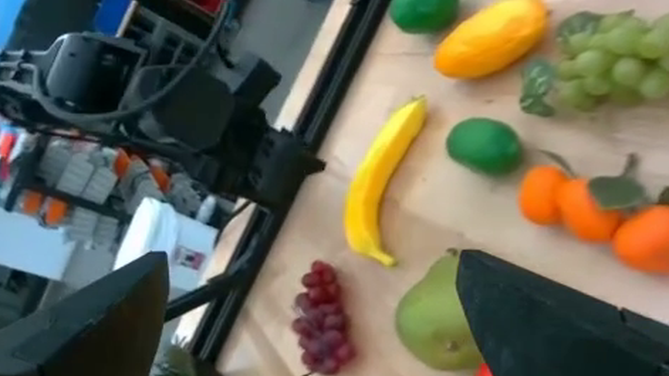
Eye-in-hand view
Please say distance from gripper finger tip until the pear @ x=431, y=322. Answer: Roughly 10.3 inches
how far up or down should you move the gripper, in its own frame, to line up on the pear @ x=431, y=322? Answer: Down: 6.0 inches
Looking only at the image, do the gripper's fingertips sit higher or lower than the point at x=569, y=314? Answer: Higher
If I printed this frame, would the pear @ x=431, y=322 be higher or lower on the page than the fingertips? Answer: Lower
